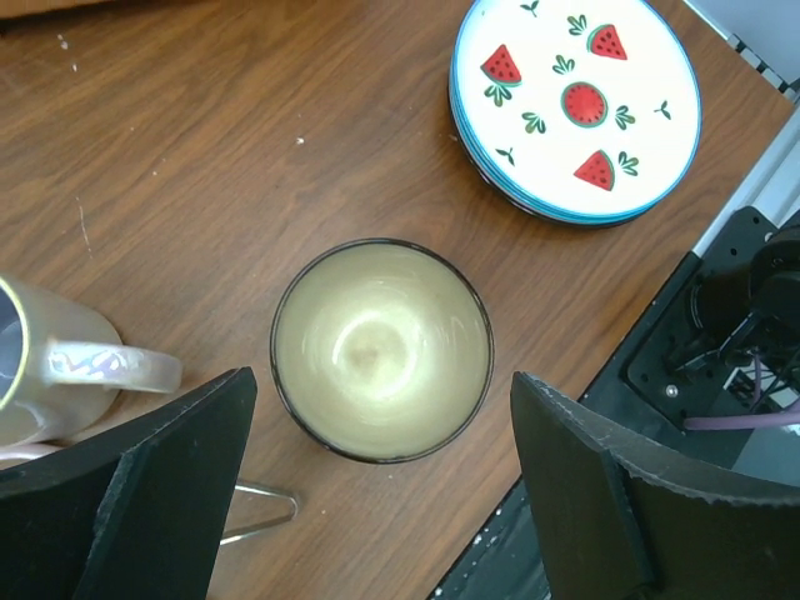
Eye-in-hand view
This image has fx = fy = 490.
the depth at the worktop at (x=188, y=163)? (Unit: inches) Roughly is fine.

Around 14 in.

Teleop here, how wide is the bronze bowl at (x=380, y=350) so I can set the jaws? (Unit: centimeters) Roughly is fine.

It's about 13 cm across.

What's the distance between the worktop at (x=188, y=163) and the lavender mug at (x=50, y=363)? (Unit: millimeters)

Roughly 183 mm.

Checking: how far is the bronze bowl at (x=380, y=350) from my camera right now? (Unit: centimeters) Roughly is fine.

That's 33 cm.

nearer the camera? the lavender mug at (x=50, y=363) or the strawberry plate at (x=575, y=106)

The closer one is the lavender mug.

